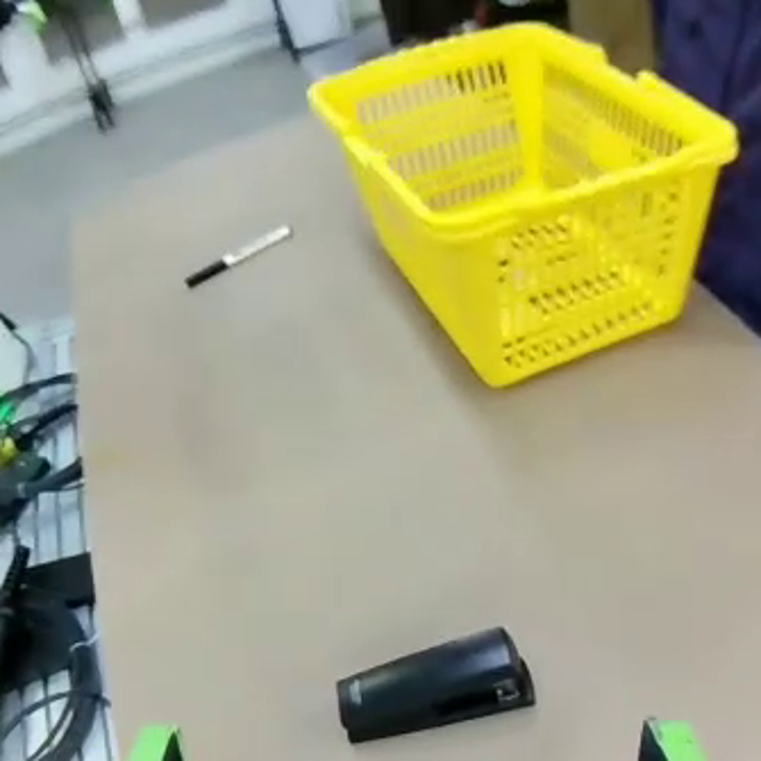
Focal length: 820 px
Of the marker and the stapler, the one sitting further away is the marker.
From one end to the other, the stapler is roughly 4.5 inches.
